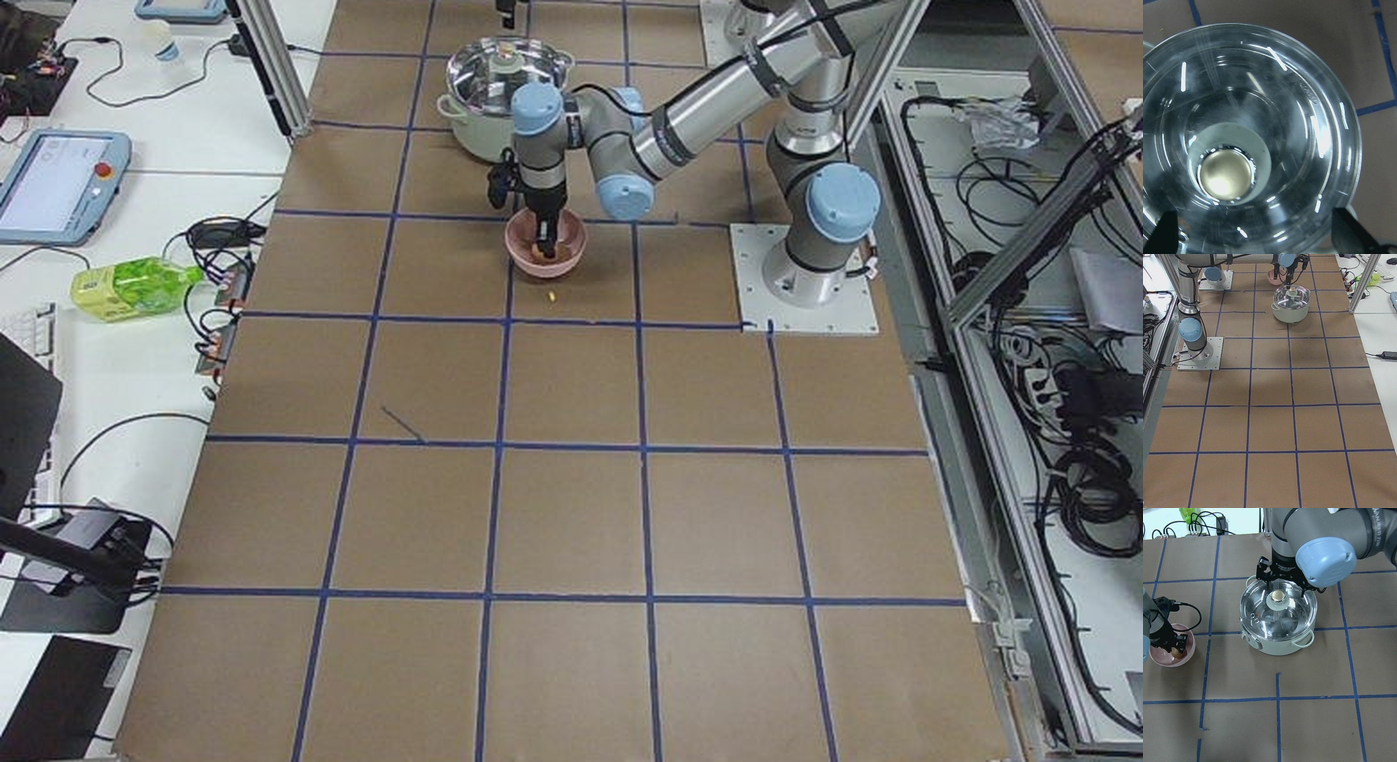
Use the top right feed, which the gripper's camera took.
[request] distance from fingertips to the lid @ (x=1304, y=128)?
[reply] 6.1 inches, roughly.
